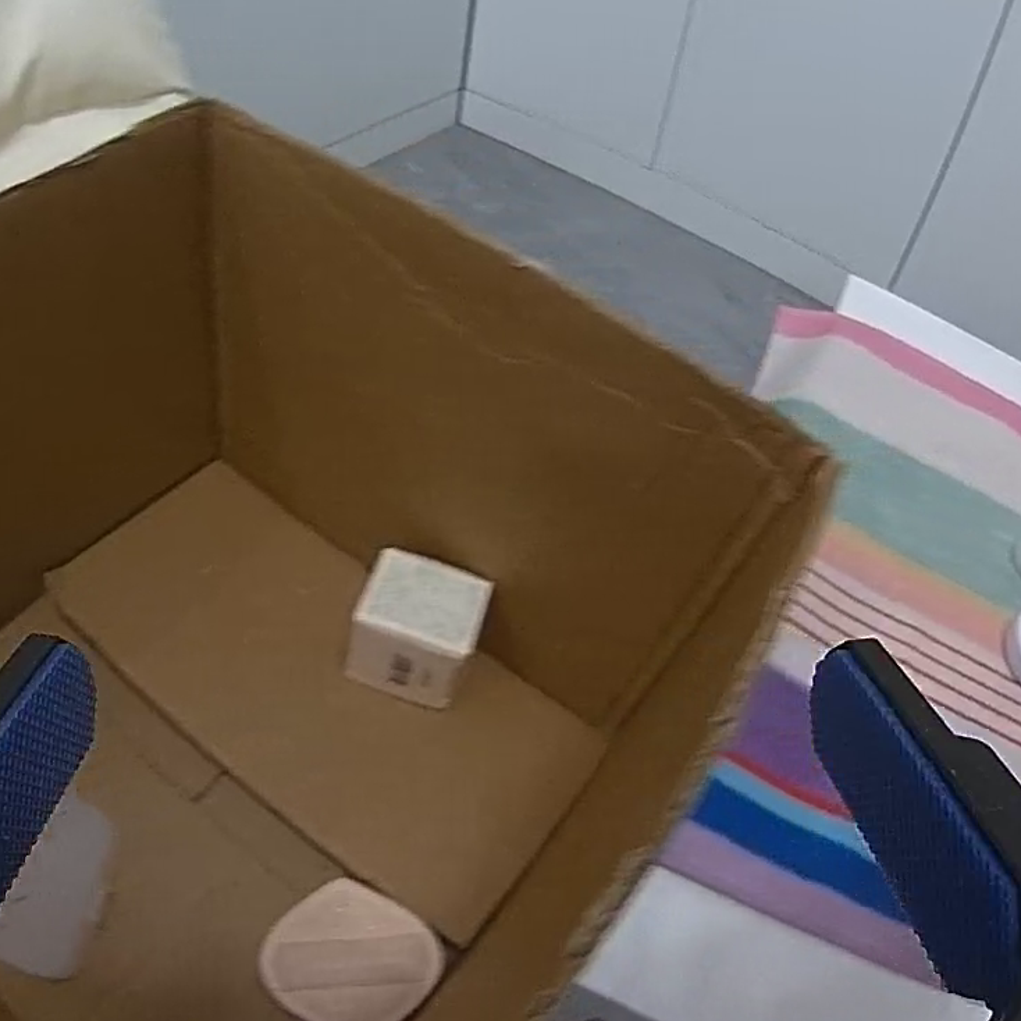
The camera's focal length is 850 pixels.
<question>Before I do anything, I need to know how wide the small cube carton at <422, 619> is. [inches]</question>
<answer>2.1</answer>
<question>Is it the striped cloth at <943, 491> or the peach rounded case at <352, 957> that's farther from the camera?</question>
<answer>striped cloth</answer>
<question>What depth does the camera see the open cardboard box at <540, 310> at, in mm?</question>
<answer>277</answer>
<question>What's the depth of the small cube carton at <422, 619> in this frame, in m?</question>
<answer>0.355</answer>
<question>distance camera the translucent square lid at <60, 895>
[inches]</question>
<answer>11.3</answer>
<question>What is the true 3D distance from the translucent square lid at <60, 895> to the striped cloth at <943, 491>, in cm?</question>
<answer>51.6</answer>
